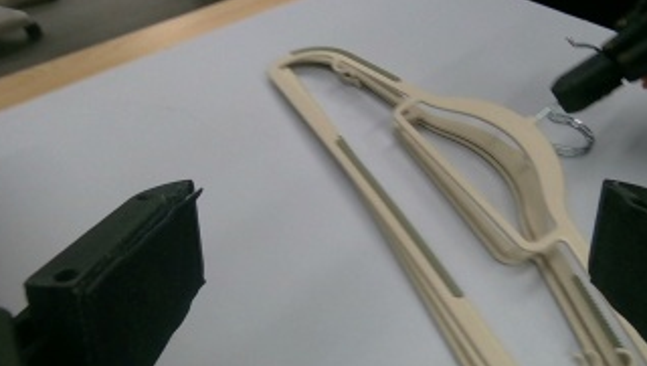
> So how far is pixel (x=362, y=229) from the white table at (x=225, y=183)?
10.9 centimetres
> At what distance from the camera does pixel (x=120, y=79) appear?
42.4 centimetres
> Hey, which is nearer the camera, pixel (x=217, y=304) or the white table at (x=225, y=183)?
pixel (x=217, y=304)
